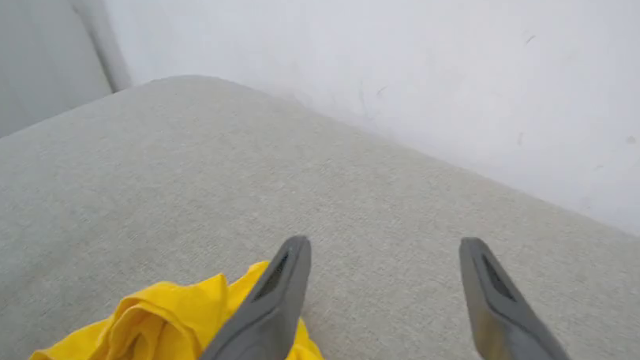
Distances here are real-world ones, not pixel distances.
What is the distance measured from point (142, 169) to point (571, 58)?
1.617ft

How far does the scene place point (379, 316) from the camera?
27.1cm

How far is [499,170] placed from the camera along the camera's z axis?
56.8 cm

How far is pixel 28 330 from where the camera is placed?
0.936 feet

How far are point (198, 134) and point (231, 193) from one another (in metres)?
0.13

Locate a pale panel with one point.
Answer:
(2, 16)

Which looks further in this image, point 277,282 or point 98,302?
point 98,302

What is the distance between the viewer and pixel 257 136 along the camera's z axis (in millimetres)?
483

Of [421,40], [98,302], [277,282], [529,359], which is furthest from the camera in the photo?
[421,40]

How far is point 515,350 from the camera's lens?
6.6cm

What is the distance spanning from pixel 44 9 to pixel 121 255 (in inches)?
38.34

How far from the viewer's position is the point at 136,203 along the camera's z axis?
1.231 ft

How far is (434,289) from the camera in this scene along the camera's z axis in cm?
28.9

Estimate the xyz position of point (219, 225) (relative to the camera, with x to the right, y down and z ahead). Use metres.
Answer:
(-0.084, 0.039, 0.348)

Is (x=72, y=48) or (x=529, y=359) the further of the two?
(x=72, y=48)

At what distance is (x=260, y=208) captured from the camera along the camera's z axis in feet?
1.21

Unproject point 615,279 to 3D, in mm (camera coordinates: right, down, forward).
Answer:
(258, 88, 300)

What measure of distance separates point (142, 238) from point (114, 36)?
92.5cm
